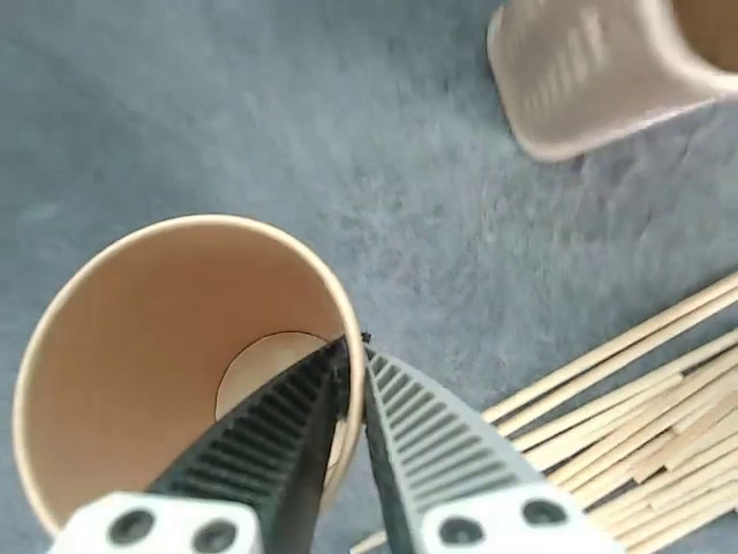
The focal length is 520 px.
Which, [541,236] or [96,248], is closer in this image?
[541,236]

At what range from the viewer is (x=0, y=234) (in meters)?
0.296

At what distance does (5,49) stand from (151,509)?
306 mm

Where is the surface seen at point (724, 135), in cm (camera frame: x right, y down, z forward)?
(16.0, -6.3, 23.4)

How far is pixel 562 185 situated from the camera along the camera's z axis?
247 millimetres

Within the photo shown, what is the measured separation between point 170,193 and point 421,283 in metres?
0.141

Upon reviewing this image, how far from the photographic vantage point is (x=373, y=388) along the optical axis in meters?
0.113

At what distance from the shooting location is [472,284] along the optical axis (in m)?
0.260

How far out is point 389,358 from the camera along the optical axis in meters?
0.125

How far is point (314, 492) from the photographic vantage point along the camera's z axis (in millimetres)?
104

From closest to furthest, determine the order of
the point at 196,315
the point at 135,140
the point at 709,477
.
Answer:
1. the point at 196,315
2. the point at 709,477
3. the point at 135,140

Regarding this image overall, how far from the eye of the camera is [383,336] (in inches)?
10.62

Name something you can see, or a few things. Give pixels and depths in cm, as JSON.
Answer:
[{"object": "paper cup", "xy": [128, 347], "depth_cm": 15.7}]

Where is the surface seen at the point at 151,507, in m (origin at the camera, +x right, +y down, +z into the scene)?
(-0.031, 0.033, 0.075)

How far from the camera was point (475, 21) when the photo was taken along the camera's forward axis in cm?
24.3

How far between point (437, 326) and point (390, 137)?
0.318ft

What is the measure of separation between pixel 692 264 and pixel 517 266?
3.10 inches

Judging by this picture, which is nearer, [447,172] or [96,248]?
[447,172]
